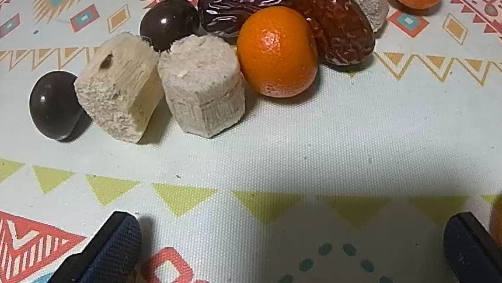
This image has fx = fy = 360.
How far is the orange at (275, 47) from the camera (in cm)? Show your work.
Physical size: about 3.3 cm
Endpoints: (264, 8), (289, 96)
Size in the image = sqrt((289 - 264)^2 + (96 - 8)^2) = 91 px
Distance = focal length * physical size / size in the image = 360 * 3.3 / 91 = 13.1 cm
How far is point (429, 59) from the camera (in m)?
0.161
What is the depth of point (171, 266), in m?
0.106
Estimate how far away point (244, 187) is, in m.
0.123
